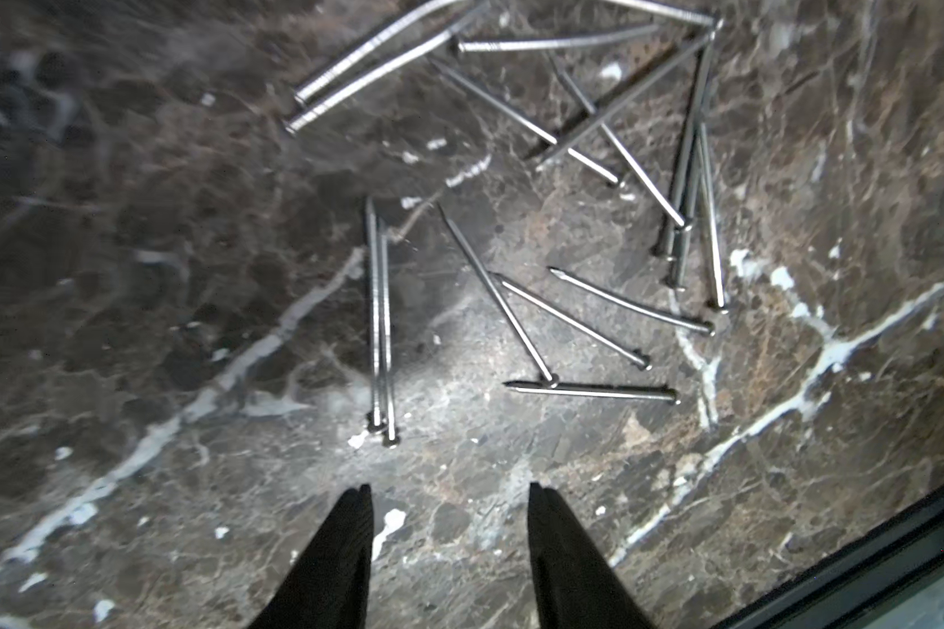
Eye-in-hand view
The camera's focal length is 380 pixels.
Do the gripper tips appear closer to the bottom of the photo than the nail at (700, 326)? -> yes
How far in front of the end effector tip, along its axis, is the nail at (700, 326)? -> about 6.8 cm
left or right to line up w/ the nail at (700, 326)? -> right
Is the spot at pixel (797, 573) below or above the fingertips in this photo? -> below
